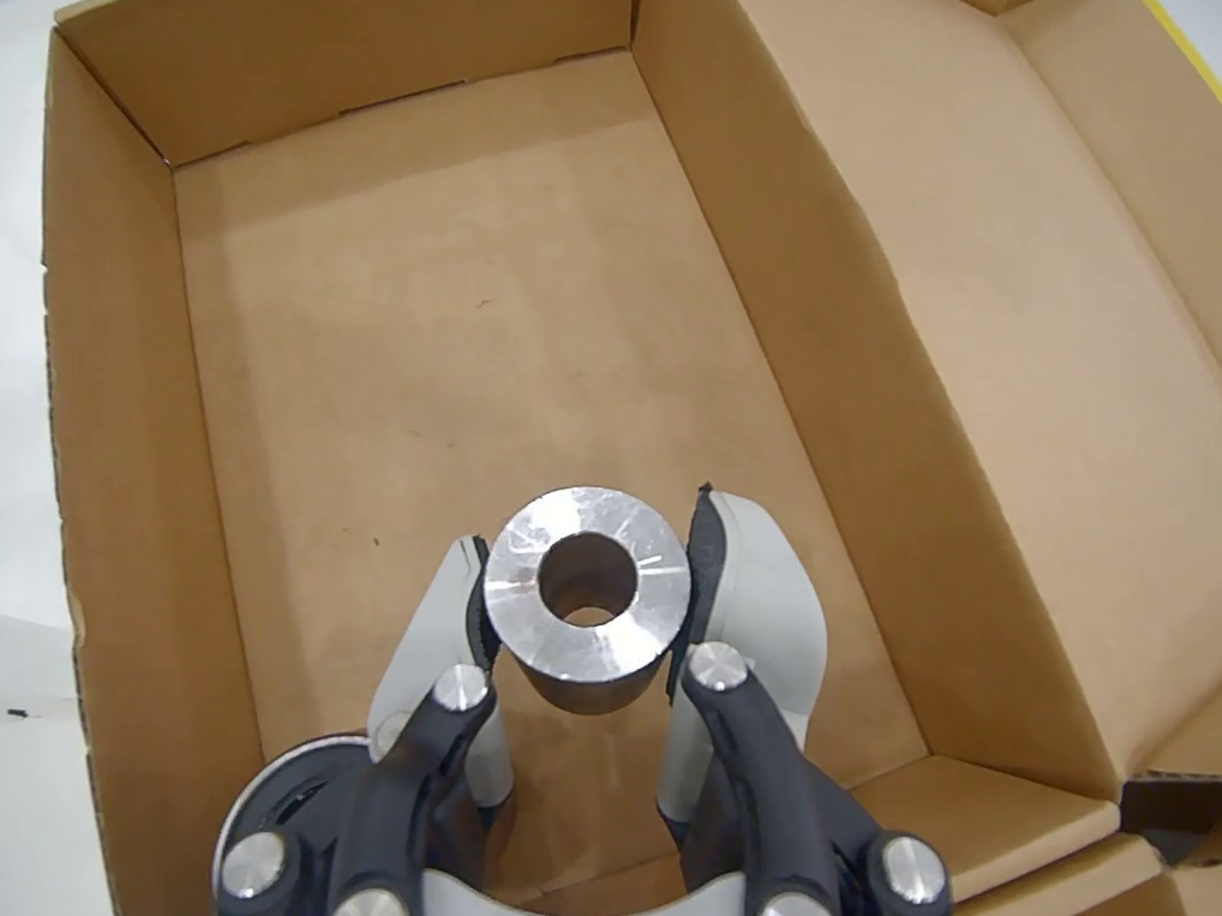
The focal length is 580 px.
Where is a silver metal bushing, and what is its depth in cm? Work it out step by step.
Pixel: (605, 662)
Opposite edges: (528, 506), (653, 674)
Size in pixels = sqrt((653 - 528)^2 + (674 - 506)^2) = 209 px
Actual size: about 3.9 cm
Distance from the camera = focal length * actual size / size in pixels = 580 * 3.9 / 209 = 10.8 cm
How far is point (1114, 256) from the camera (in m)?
0.20
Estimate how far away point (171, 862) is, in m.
0.13
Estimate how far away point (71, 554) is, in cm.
12.7
